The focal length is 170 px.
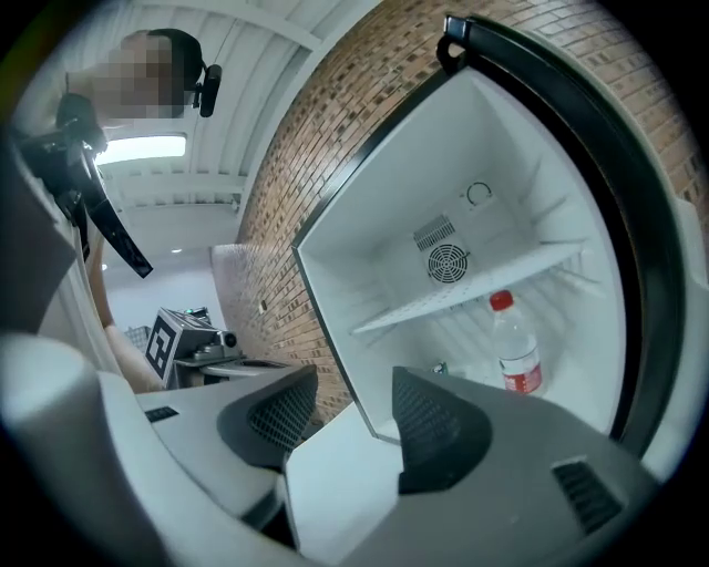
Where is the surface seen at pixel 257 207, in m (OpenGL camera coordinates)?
(-0.829, 0.692, -1.336)

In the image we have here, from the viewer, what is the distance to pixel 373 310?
1.242 feet

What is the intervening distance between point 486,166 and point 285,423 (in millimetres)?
431

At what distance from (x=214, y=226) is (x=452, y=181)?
244.0cm

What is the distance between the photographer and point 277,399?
0.068 meters

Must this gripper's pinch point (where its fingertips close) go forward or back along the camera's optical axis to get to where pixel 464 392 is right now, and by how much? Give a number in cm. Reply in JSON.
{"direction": "back", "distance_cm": 5.1}

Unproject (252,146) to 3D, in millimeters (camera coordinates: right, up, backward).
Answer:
(-977, 1389, -1267)

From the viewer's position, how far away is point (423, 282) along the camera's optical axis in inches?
13.94

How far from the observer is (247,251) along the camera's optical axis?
165.0cm

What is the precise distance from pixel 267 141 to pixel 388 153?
5.222 ft

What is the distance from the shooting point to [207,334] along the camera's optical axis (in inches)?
6.15

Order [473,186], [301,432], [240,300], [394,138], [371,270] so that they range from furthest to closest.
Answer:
[240,300] > [371,270] > [473,186] > [394,138] > [301,432]

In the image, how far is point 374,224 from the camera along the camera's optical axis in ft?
1.056

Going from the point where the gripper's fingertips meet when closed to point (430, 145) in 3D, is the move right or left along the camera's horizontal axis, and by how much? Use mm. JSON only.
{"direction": "right", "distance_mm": 117}

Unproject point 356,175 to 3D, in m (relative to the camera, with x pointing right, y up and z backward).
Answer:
(0.010, 0.142, -0.196)

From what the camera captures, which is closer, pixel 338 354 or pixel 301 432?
pixel 301 432

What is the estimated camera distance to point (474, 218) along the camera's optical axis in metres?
0.255

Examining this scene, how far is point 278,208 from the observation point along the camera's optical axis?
3.540 feet

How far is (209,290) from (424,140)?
4865 mm

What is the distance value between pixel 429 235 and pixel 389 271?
133 mm

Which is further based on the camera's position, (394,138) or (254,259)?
(254,259)

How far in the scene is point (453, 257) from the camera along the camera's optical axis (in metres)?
0.298

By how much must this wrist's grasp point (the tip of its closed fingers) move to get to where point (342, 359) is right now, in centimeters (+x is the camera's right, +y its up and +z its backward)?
(-0.3, -9.1, -19.1)

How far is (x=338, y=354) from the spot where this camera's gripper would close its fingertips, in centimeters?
21.1

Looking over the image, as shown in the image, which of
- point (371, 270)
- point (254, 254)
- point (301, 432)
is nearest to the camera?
point (301, 432)

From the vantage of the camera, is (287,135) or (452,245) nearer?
(452,245)

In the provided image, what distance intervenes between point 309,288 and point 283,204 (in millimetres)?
963
